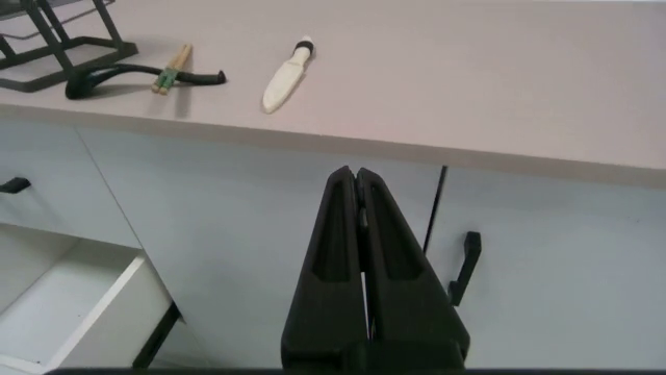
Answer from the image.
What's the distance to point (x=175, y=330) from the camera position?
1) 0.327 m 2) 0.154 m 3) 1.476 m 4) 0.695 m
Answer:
4
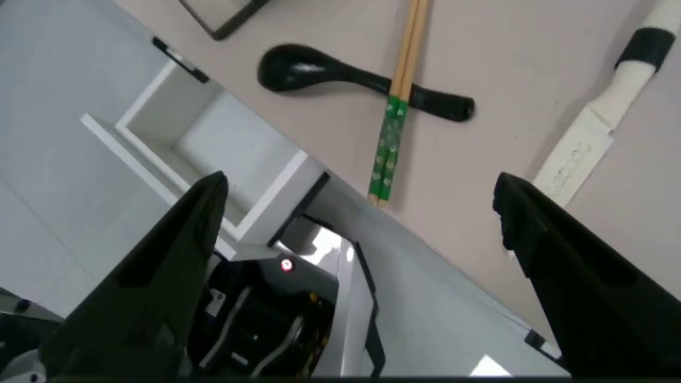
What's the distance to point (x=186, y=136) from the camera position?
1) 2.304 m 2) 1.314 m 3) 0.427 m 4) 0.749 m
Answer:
4
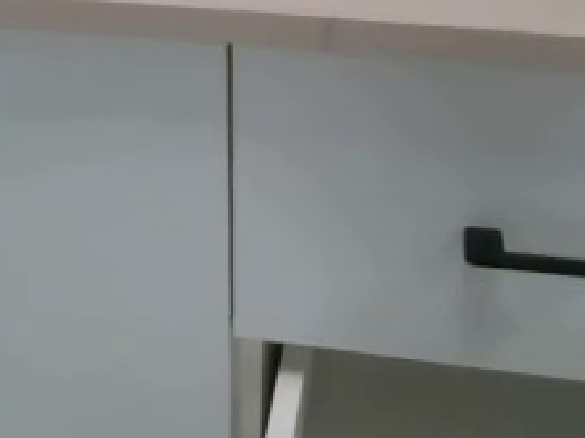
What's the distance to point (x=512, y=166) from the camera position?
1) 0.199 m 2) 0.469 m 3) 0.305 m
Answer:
2
